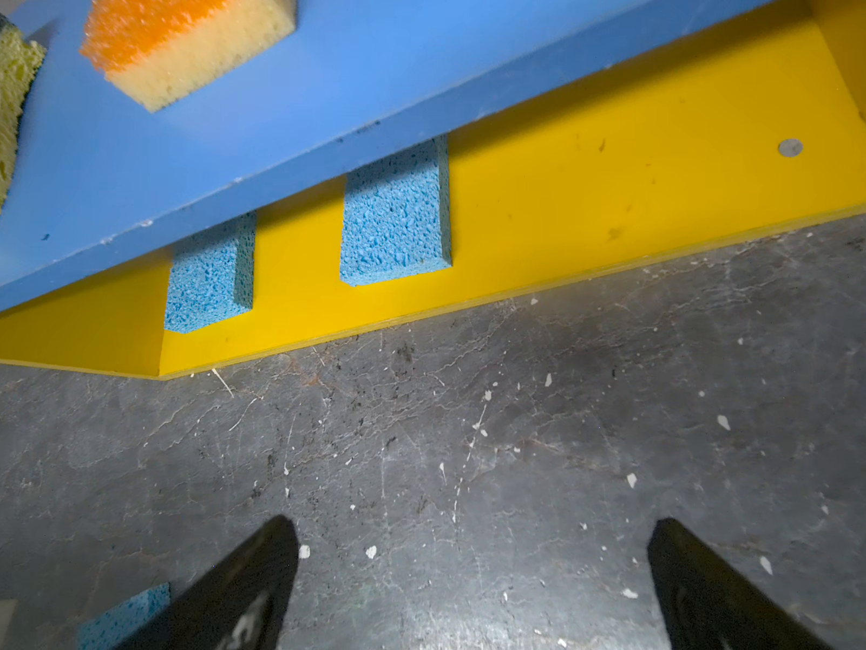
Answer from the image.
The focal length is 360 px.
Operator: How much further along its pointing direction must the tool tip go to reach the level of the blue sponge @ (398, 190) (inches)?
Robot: 7.4
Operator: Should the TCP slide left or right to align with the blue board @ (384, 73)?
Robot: left
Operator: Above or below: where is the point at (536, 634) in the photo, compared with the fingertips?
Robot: Below
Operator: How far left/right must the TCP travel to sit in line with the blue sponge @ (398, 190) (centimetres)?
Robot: 5.5 to the left
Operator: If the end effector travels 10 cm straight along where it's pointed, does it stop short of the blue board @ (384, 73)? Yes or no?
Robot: No
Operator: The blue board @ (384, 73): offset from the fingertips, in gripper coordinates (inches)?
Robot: 1.1 to the left, then 4.0 up, then 2.2 forward
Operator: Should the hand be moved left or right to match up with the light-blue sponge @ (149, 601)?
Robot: left
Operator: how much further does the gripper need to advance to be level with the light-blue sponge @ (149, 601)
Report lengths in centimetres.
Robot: 9.0
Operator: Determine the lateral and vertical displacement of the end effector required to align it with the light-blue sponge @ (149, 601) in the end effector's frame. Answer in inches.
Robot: 9.6 to the left, then 7.9 down
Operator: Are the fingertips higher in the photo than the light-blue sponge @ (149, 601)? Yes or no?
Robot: Yes
